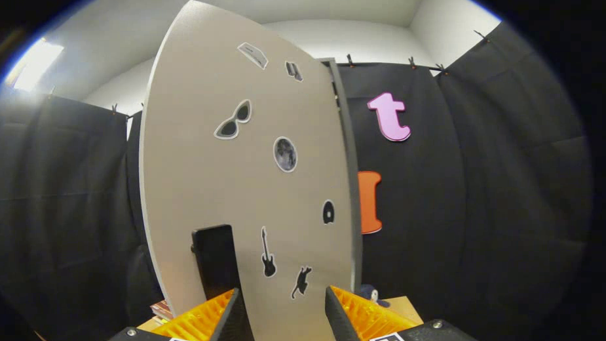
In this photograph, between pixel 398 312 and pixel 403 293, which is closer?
pixel 398 312

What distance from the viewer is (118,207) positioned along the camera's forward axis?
839 millimetres

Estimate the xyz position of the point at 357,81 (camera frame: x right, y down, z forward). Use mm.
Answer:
(272, -509, 955)

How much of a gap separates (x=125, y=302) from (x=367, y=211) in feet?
4.468

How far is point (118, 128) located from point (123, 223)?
0.698m

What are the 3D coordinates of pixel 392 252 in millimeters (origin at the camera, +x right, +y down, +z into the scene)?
(412, 405, 841)

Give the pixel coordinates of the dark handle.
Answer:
[217, 265]

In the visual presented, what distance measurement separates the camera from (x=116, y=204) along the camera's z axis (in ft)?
2.720

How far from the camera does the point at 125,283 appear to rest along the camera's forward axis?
26.55 inches

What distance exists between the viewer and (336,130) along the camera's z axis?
389 millimetres

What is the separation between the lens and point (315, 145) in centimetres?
30.5

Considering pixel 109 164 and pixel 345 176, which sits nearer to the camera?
pixel 345 176

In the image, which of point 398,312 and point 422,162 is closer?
point 398,312

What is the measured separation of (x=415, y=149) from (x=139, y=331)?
1027 millimetres

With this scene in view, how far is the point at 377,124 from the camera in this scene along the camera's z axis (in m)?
0.918

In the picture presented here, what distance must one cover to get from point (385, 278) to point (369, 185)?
0.505m

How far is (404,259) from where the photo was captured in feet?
2.702

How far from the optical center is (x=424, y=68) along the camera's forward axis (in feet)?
2.933

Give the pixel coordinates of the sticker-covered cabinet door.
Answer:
(244, 206)
